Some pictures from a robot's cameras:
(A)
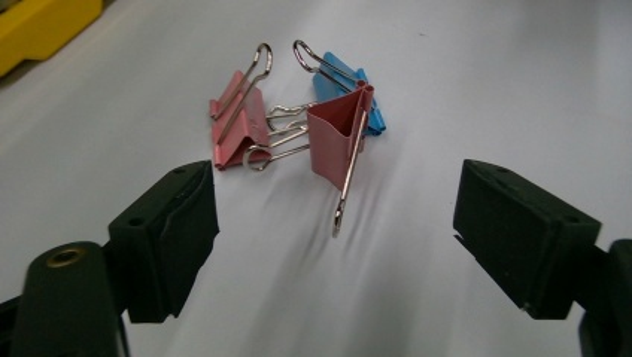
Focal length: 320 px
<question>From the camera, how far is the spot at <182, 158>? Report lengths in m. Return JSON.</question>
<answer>{"value_m": 0.160}</answer>
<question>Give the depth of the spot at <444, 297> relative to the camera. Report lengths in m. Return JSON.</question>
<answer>{"value_m": 0.124}</answer>
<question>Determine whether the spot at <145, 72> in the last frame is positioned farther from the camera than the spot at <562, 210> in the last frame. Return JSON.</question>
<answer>{"value": true}</answer>
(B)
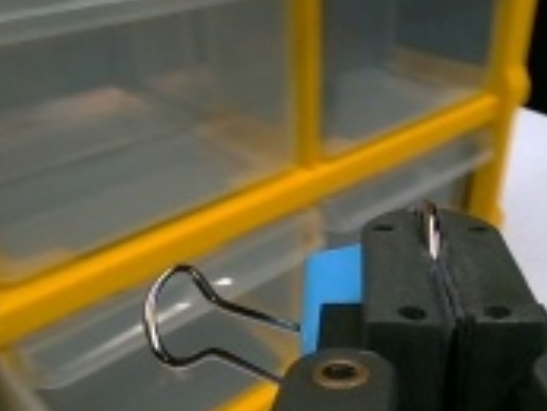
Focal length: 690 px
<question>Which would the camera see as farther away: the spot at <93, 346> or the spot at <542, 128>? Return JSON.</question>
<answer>{"value": "spot at <542, 128>"}</answer>
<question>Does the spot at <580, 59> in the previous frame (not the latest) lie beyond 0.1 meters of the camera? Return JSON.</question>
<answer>{"value": true}</answer>
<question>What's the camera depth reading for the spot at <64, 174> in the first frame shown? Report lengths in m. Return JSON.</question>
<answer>{"value_m": 0.158}</answer>
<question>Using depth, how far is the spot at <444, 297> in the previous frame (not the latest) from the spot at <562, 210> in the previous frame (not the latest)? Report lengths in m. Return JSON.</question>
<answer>{"value_m": 0.066}</answer>
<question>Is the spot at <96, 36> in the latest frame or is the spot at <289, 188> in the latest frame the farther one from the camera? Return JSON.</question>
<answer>{"value": "spot at <289, 188> in the latest frame"}</answer>
